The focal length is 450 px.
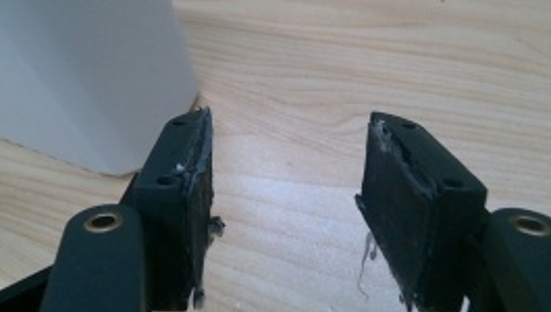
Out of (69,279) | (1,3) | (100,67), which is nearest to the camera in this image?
(69,279)

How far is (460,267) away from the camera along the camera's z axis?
7.9 centimetres

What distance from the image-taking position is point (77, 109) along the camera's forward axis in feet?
0.535

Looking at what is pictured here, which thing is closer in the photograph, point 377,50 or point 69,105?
point 69,105

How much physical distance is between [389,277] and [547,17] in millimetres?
162

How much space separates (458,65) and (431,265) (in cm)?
16.4

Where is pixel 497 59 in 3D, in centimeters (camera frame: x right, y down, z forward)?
(10.5, -4.6, 21.7)

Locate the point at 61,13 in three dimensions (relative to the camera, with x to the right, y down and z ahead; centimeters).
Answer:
(-6.6, -4.4, 13.4)

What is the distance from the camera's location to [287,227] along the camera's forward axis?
0.592 ft

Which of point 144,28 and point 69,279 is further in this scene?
point 144,28

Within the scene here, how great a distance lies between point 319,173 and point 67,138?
10.6 cm

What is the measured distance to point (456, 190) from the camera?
0.073 metres

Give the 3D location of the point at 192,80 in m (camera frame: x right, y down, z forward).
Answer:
(-0.040, -0.036, 0.213)

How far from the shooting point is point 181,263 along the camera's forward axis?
7.8 centimetres

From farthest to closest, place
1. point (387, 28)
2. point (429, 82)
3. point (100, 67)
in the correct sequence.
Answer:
point (387, 28), point (429, 82), point (100, 67)

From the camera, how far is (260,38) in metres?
0.249

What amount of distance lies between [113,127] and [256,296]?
3.36 inches

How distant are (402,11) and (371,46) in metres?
0.033

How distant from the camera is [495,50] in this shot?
22.0cm

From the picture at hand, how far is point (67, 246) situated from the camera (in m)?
0.064

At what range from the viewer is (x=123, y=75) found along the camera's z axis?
169 millimetres

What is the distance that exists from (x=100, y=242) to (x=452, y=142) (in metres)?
0.163

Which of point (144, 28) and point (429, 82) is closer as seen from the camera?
point (144, 28)
